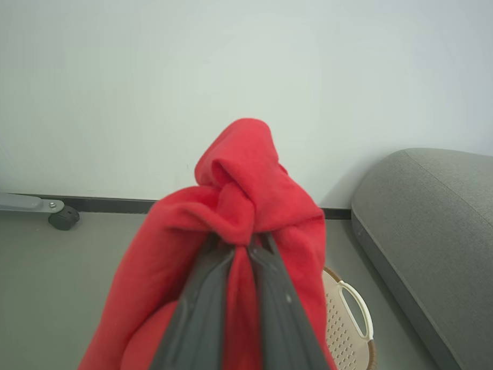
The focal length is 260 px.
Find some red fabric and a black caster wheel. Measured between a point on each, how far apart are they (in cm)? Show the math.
Red fabric: at (248, 200), depth ≈ 9.1 cm
Black caster wheel: at (64, 219), depth ≈ 61.7 cm
Gap across the image ≈ 42.4 cm
Depth gap = 61.7 - 9.1 = 52.6 cm
Total distance = sqrt(gap across the image^2 + depth gap^2) = sqrt(42.4^2 + 52.6^2) = 67.6 cm
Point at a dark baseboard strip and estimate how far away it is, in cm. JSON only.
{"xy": [88, 204], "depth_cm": 68.1}
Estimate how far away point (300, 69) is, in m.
0.554
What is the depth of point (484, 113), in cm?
69.2
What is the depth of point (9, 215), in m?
0.636
